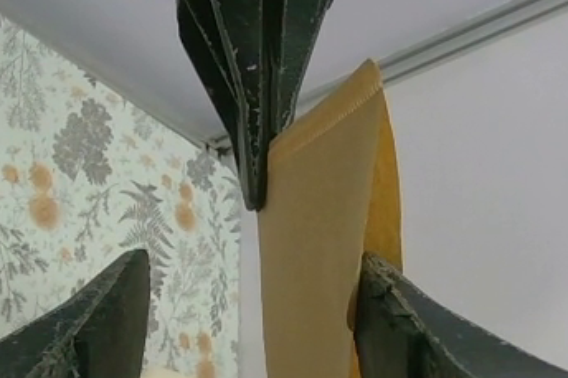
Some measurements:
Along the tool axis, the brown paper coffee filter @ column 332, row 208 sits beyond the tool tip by twelve millimetres.
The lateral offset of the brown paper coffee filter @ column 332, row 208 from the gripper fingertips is twenty millimetres to the right.
